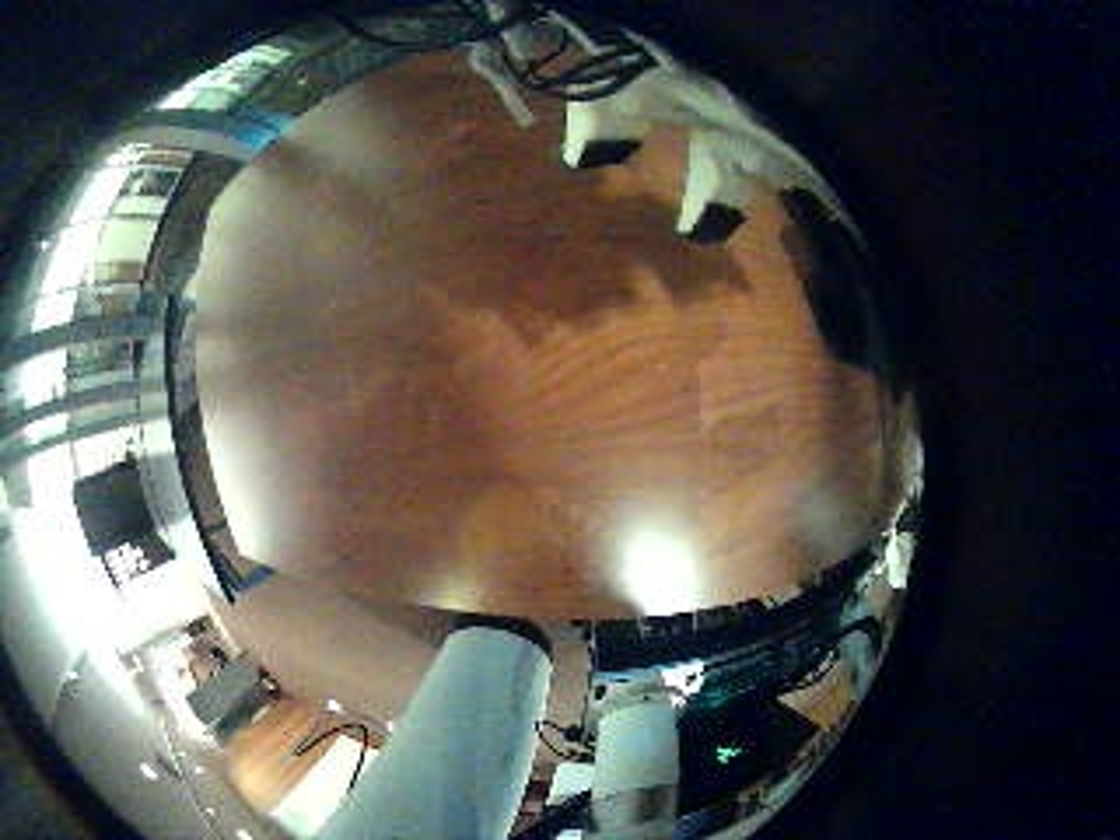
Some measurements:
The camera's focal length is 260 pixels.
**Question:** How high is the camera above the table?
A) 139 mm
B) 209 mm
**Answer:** A)

